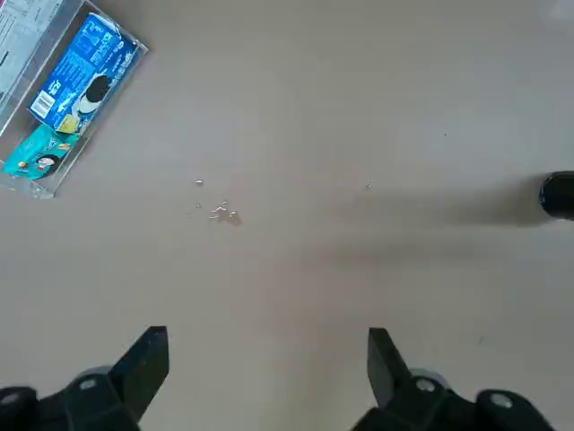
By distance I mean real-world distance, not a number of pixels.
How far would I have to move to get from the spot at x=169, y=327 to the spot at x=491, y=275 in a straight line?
approx. 61.3 centimetres

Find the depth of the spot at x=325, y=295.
approx. 64.9 centimetres

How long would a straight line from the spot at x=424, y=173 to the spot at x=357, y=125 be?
approx. 14.9 centimetres

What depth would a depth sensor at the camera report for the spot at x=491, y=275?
approx. 64.9 centimetres

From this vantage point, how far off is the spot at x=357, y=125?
approx. 60.4 centimetres

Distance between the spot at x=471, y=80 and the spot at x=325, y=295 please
approx. 45.8 centimetres

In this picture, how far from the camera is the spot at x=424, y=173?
approx. 61.9 centimetres

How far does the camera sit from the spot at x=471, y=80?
approx. 59.6 centimetres

